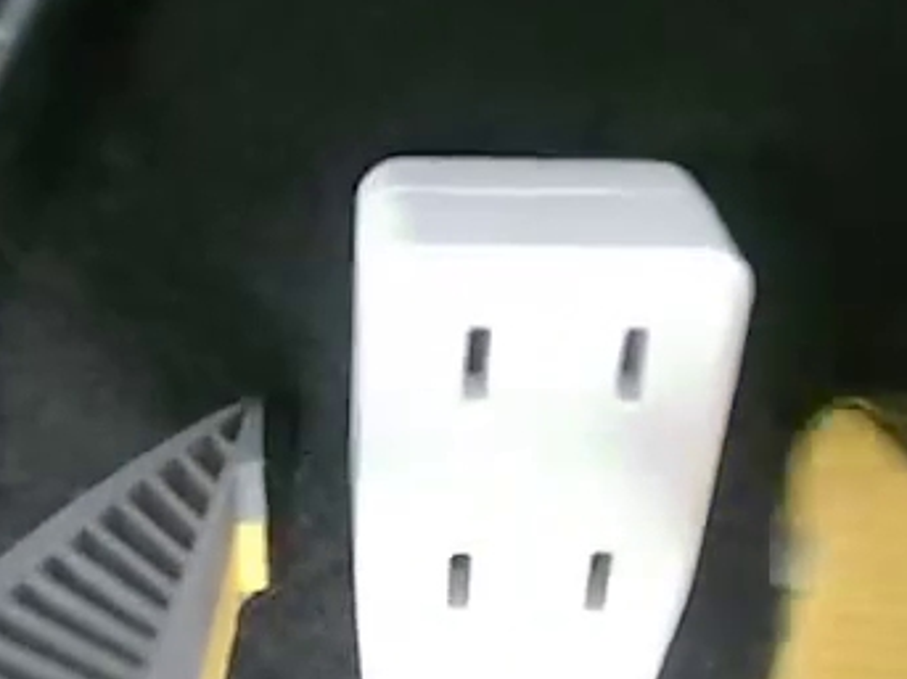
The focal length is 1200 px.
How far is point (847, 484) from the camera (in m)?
0.105
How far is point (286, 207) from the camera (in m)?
0.111
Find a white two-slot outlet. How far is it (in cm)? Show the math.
Location: (553, 307)
Edge pixels: (351, 438), (719, 445)
Size in the image = √((719 − 351)² + (445 − 438)²) = 368 px
Physical size ≈ 3.0 cm
Distance from the camera = focal length × physical size ÷ size in the image = 1200 × 3.0 ÷ 368 = 9.8 cm
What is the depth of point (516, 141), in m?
0.108
